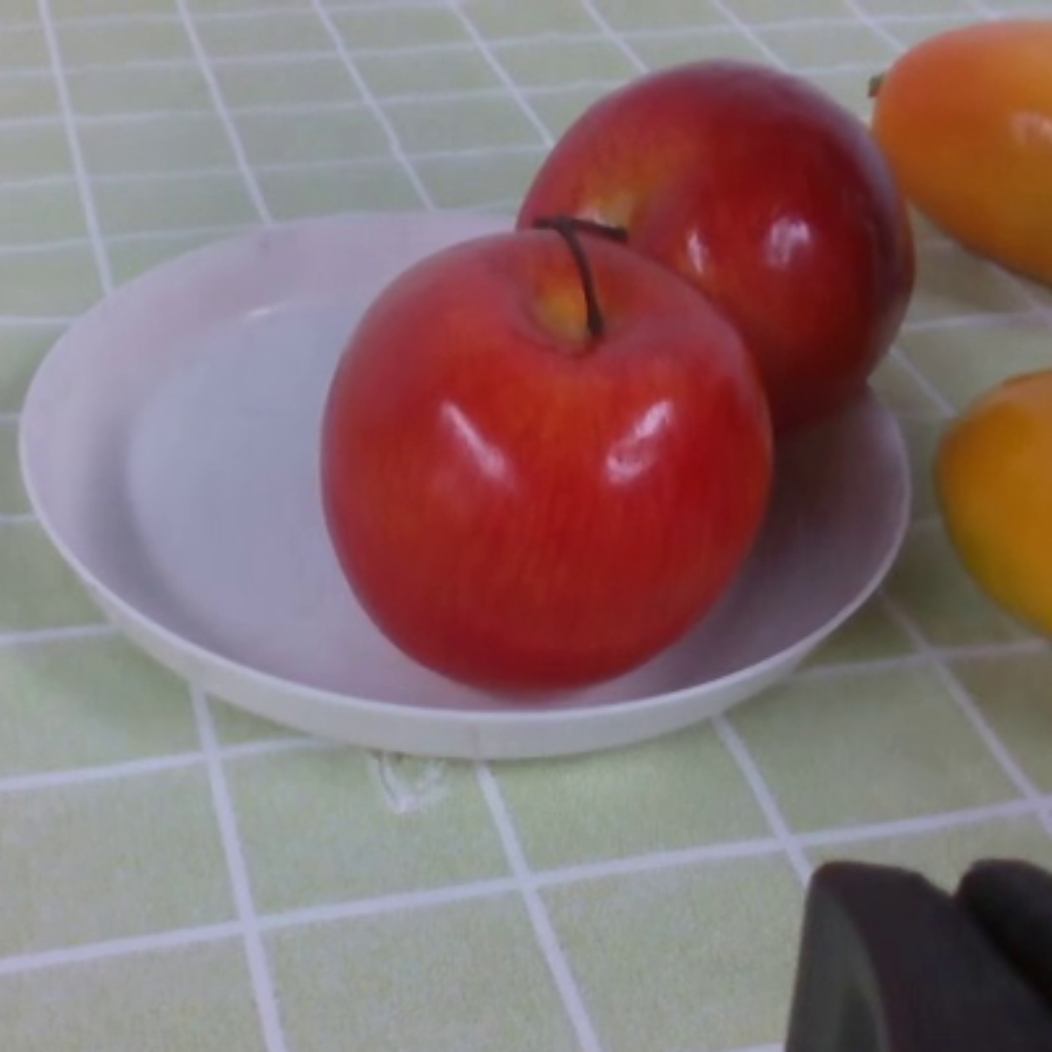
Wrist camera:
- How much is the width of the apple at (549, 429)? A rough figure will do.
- roughly 0.08m
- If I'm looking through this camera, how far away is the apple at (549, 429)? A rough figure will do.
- roughly 0.25m
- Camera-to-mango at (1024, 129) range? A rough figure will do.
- roughly 0.39m
